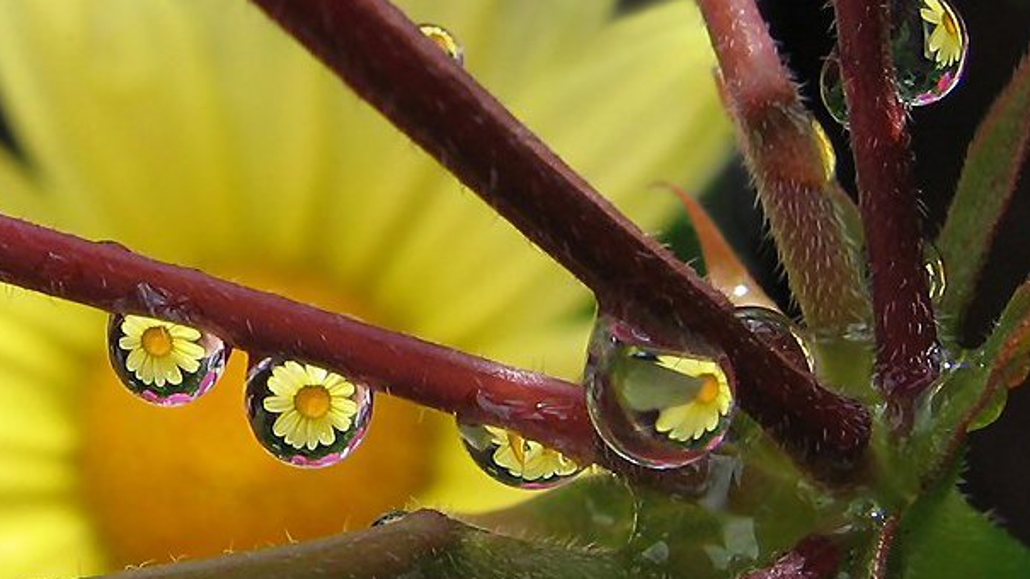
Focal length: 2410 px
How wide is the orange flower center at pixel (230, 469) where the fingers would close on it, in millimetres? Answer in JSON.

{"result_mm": 16}

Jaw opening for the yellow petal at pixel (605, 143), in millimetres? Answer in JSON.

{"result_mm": 8}

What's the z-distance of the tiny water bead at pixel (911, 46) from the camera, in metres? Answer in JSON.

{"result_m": 0.071}

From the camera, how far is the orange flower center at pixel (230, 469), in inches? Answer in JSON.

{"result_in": 4.2}

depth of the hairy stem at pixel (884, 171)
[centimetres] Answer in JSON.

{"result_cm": 6.7}

